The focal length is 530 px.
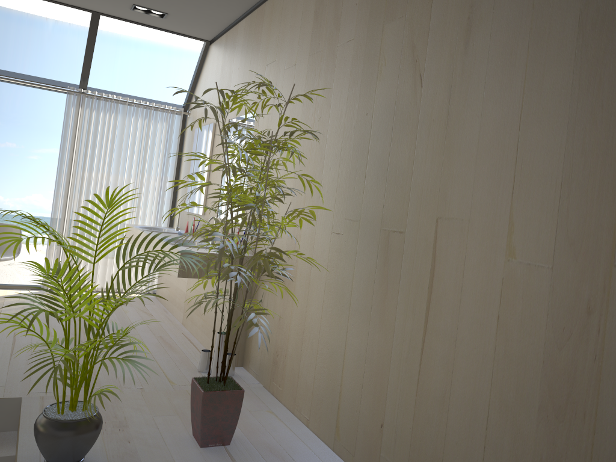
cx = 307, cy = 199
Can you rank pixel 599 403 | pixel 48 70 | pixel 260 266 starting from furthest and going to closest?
pixel 48 70 > pixel 260 266 > pixel 599 403

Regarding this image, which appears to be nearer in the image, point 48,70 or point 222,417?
point 222,417

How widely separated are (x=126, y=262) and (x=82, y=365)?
549mm

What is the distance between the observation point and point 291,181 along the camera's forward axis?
11.0 feet

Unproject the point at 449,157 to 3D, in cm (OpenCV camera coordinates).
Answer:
(55, -16, 208)

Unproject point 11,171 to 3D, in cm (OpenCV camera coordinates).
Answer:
(-797, -75, 1429)

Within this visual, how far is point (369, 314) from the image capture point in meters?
2.44

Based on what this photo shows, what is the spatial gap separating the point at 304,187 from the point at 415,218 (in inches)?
20.1

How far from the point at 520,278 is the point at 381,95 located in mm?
1176

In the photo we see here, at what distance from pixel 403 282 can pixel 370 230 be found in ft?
1.15

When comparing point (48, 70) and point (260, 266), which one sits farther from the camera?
point (48, 70)

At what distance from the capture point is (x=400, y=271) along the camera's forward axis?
7.45ft

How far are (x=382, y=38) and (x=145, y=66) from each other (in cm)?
1413

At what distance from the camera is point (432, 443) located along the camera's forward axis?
1982mm

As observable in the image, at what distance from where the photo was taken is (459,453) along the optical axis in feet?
6.09

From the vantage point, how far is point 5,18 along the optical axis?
14.1 metres

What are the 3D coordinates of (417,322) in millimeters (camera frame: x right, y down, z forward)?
(440, 493, 2132)

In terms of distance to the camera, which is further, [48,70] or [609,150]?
[48,70]

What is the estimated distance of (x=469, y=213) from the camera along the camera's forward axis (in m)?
1.95

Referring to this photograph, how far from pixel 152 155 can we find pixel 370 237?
12.8 feet

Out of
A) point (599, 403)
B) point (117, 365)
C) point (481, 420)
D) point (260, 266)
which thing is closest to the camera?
point (599, 403)

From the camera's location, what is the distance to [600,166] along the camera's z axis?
1.52 m

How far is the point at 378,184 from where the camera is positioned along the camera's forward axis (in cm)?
250
